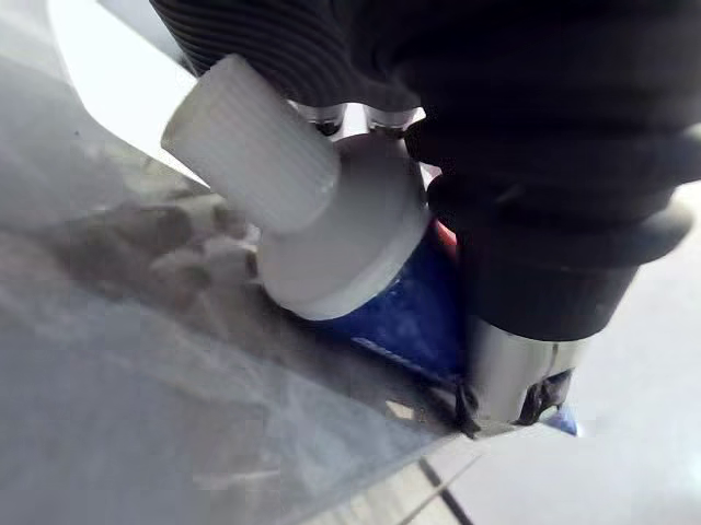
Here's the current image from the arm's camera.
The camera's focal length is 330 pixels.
Based on this photo, what's the distance between point (622, 205) and point (563, 264) (centimeters)? -> Around 1.5 cm.
Relative to the camera, is point (96, 315) farther off than point (505, 403)? Yes or no? -> No.
Work out how far point (394, 260) is from the camera's viewpoint. I need it in centimeters. -> Around 8.1 cm.
Estimate the camera's range to point (544, 213). I need it in centimeters. -> Around 6.6 cm.
how far away is point (563, 264) from the camera in this shot
I need it in centimeters. -> Around 6.9 cm.
How far away does point (300, 50) sit from the point where this was shot (centimeters)? -> Around 8.0 cm.
What is the depth value of point (622, 205) (centimeters)? -> Around 6.1 cm.
